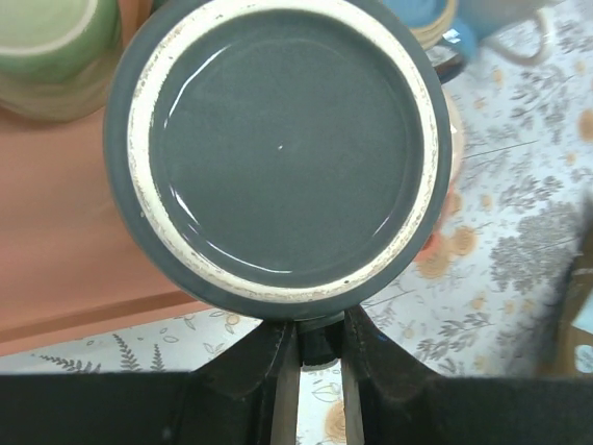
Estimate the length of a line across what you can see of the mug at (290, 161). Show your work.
True size ≈ 7.8 cm
Endpoints: (106, 161), (450, 161)
Size in the image = 450 - 106 = 344 px
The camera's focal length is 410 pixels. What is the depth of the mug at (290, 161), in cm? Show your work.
Distance from the camera = focal length × true size / size in the image = 410 × 7.8 / 344 = 9.3 cm
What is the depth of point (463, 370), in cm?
41.6
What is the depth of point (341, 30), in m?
0.089
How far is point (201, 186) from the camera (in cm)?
9.1
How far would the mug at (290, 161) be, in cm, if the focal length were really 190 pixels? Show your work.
Distance from the camera = focal length × true size / size in the image = 190 × 7.8 / 344 = 4.3 cm
